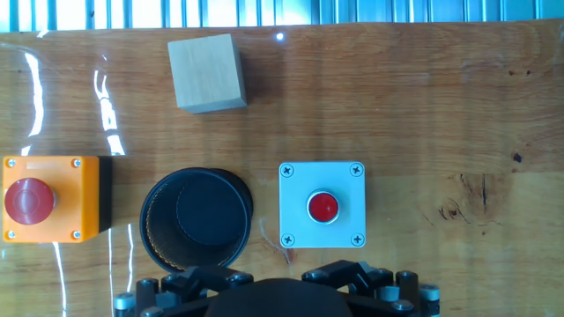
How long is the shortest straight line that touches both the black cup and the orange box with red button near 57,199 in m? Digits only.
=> 0.06
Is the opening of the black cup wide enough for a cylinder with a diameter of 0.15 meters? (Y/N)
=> N.
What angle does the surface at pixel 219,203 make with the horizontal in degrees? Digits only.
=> 2
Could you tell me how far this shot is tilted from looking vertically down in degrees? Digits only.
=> 1
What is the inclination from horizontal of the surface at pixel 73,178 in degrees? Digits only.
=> 8
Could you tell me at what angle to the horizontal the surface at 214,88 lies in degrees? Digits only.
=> 1
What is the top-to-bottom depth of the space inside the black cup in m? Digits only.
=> 0.09
